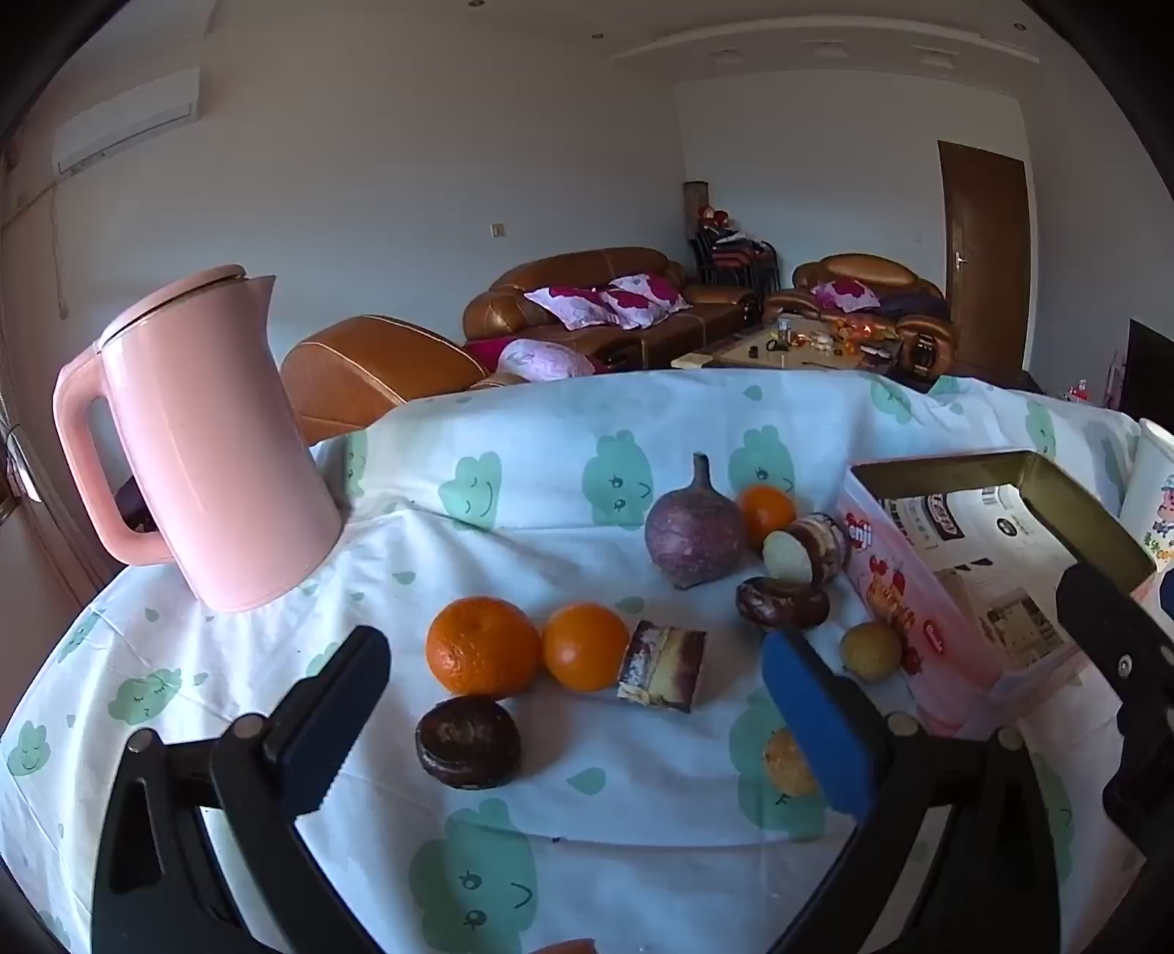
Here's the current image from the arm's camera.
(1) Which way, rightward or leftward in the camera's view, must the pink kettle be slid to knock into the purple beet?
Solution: rightward
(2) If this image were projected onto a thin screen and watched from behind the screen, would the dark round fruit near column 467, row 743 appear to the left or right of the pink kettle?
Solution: left
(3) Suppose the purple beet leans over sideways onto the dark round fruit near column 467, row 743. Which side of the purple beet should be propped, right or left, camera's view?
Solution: left
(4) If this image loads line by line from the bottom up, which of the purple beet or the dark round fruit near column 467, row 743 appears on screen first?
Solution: the dark round fruit
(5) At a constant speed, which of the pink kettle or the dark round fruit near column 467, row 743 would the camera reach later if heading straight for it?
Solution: the pink kettle
